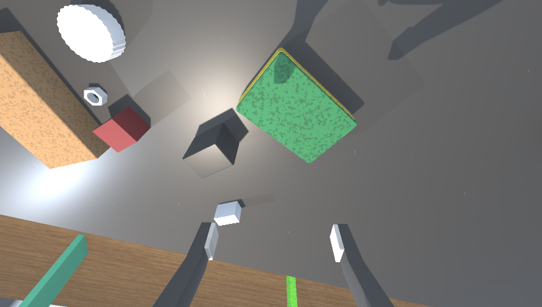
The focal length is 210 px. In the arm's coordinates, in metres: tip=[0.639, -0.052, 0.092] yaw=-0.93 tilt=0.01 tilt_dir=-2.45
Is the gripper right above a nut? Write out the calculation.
Nut: at (92, 98)
Where the gripper would land: (274, 132)
Error right in the picture ≈ -0.186 m
Error up in the picture ≈ 0.026 m
Picture right, in the arm's axes = (cos(yaw), sin(yaw)) = (cos(-0.93), sin(-0.93)) = (0.598, -0.802)
Picture up, in the arm's axes = (-sin(yaw), cos(yaw)) = (0.802, 0.598)
Move = error right × picture right + error up × picture up = -0.186 × (0.598, -0.802) + 0.026 × (0.802, 0.598) = (-0.090, 0.165) m
Target = tip + move = (0.639, -0.052) + (-0.090, 0.165) = (0.549, 0.113) m
Length of the move = √((-0.090)² + 0.165²) = 0.188 m
Lined up (within 0.02 m)? 0.188 ≥ 0.02, so no
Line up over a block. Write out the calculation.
Block: at (212, 151)
Where the gripper would land: (274, 132)
Error right in the picture ≈ -0.061 m
Error up in the picture ≈ -0.012 m
Picture right, in the arm's axes = (cos(yaw), sin(yaw)) = (cos(-0.93), sin(-0.93)) = (0.598, -0.802)
Picture up, in the arm's axes = (-sin(yaw), cos(yaw)) = (0.802, 0.598)
Move = error right × picture right + error up × picture up = -0.061 × (0.598, -0.802) + (-0.012) × (0.802, 0.598) = (-0.046, 0.042) m
Target = tip + move = (0.639, -0.052) + (-0.046, 0.042) = (0.593, -0.010) m
Length of the move = √((-0.046)² + 0.042²) = 0.062 m
Lined up before the move (within 0.02 m)? 0.062 ≥ 0.02, so no
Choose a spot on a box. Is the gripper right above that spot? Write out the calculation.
Box: at (43, 107)
Where the gripper would land: (274, 132)
Error right in the picture ≈ -0.213 m
Error up in the picture ≈ 0.029 m
Picture right, in the arm's axes = (cos(yaw), sin(yaw)) = (cos(-0.93), sin(-0.93)) = (0.598, -0.802)
Picture up, in the arm's axes = (-sin(yaw), cos(yaw)) = (0.802, 0.598)
Move = error right × picture right + error up × picture up = -0.213 × (0.598, -0.802) + 0.029 × (0.802, 0.598) = (-0.104, 0.188) m
Target = tip + move = (0.639, -0.052) + (-0.104, 0.188) = (0.535, 0.136) m
Length of the move = √((-0.104)² + 0.188²) = 0.215 m
Lined up (within 0.02 m)? 0.215 ≥ 0.02, so no
